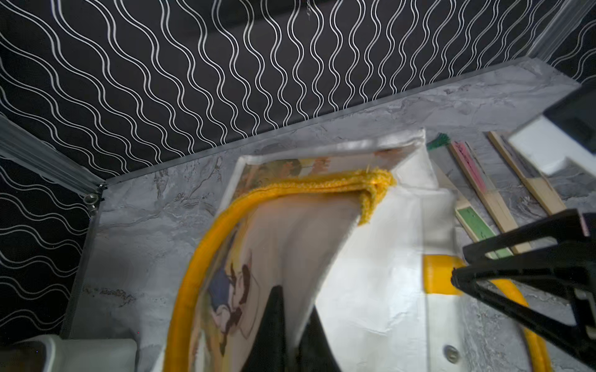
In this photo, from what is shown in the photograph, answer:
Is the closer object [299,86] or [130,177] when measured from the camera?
[299,86]

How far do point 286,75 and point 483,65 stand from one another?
535mm

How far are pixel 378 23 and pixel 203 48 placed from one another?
0.33m

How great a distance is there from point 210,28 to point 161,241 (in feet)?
1.19

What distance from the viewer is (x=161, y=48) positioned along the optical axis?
0.34 m

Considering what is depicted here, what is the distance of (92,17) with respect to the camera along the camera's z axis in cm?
29.5

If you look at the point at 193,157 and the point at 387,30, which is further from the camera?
the point at 193,157

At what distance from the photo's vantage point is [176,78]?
0.38 m

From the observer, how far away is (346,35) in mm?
404

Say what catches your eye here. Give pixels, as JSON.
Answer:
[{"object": "printed tote bag", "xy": [281, 167]}]

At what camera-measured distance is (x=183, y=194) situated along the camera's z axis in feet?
1.43

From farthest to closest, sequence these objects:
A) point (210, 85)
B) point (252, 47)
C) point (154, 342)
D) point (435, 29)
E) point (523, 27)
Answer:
point (523, 27), point (435, 29), point (210, 85), point (252, 47), point (154, 342)

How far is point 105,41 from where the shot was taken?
1.044ft

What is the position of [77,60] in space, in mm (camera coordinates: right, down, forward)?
(-339, -169, 325)

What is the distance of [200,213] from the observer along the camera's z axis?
16.09 inches

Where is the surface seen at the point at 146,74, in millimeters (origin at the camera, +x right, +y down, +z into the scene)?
(-259, -167, 366)

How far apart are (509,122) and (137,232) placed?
78.4 centimetres

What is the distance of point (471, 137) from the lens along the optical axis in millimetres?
428
